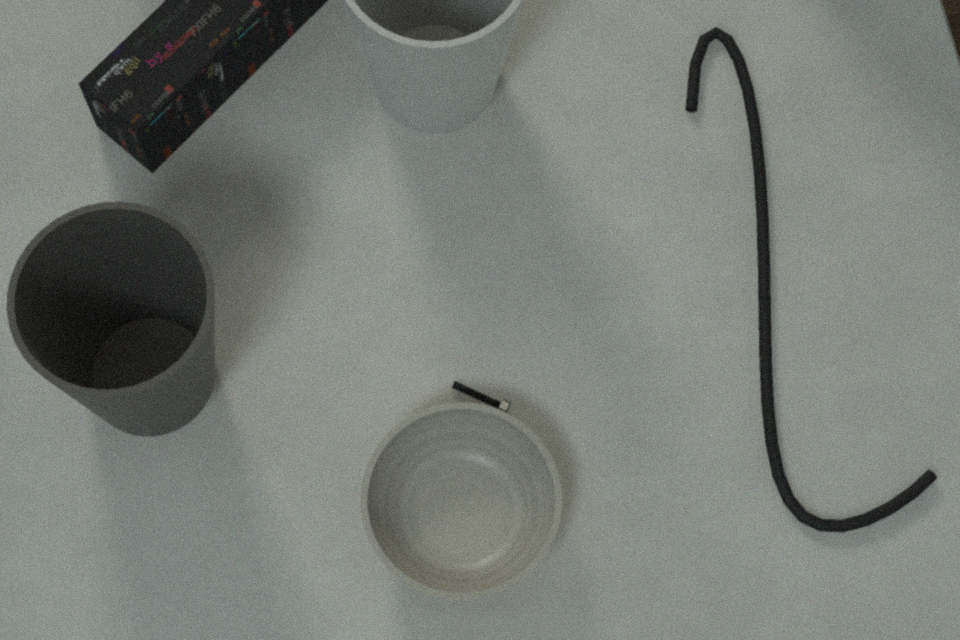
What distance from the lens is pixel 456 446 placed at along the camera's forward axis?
80.1cm

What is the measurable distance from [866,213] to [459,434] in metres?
0.217

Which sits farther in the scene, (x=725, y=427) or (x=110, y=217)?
(x=725, y=427)

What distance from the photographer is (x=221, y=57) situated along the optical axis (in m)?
0.822

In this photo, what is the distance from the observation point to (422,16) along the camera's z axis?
86.2cm

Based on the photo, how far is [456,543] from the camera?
79.1cm

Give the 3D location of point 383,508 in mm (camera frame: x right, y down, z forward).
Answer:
(-41, 80, 786)

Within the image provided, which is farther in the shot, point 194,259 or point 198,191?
point 198,191

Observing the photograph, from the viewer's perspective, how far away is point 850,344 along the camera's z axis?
0.828 m

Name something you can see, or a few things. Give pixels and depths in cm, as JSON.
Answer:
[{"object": "bolt", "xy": [482, 397], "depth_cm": 81.2}, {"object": "bowl", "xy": [461, 501], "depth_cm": 79.7}]

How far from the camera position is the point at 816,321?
2.726ft

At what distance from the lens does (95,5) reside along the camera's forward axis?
874 millimetres

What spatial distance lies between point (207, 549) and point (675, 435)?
0.210 meters

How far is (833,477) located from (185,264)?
296mm

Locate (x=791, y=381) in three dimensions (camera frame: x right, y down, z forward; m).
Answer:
(0.139, 0.027, 0.822)

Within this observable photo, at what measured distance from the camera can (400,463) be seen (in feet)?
2.604

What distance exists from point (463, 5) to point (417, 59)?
98 mm

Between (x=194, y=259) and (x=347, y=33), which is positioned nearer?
(x=194, y=259)
